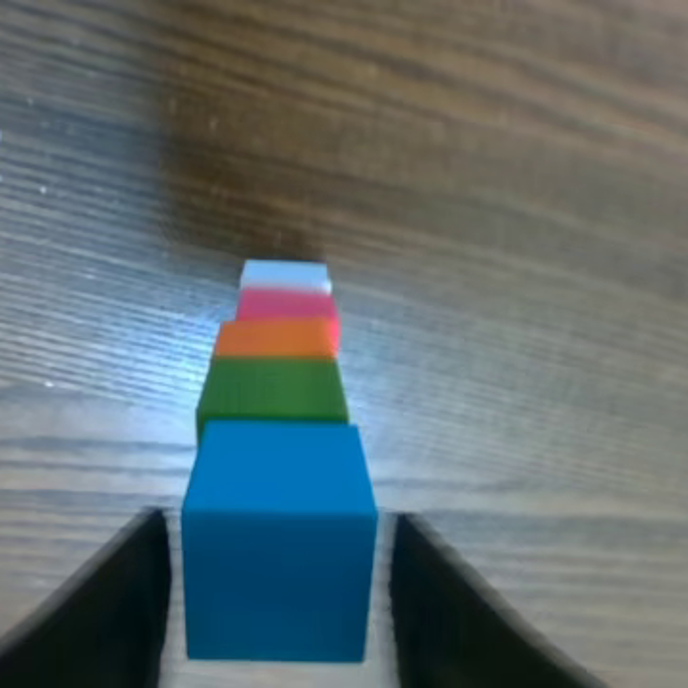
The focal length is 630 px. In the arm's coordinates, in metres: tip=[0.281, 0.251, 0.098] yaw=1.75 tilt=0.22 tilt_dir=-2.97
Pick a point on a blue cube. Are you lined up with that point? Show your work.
Blue cube: pixel (278, 516)
Where the gripper would land: (280, 542)
Gap right in the image ≈ 0.000 m
Gap up in the image ≈ 0.013 m
Image right, in the arm's axes = (cos(yaw), sin(yaw)) = (cos(1.75), sin(1.75)) = (-0.178, 0.984)
Image up, in the arm's axes = (-sin(yaw), cos(yaw)) = (-0.984, -0.178)
Move = gap right · image right + gap up · image up = 0.000 · (-0.178, 0.984) + 0.013 · (-0.984, -0.178) = (-0.013, -0.002) m
Target = tip + move = (0.281, 0.251) + (-0.013, -0.002) = (0.268, 0.249) m
Distance to move = √((-0.013)² + (-0.002)²) = 0.013 m
Lined up (within 0.02 m)? 0.013 < 0.02, so yes
